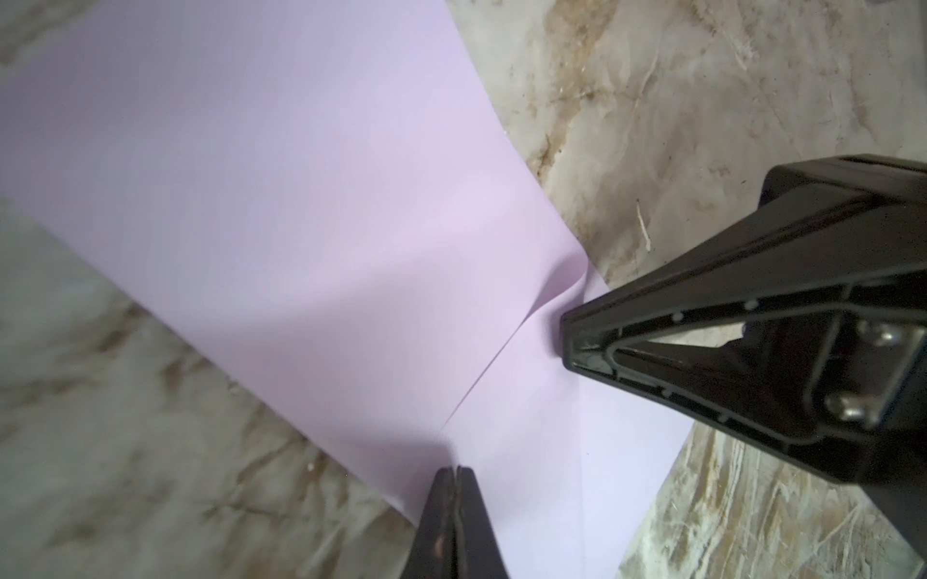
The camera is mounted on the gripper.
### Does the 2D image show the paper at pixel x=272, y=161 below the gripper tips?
no

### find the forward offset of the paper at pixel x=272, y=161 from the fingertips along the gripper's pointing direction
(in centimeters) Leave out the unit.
2.3

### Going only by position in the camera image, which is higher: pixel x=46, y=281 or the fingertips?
pixel x=46, y=281

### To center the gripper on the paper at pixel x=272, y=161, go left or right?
left

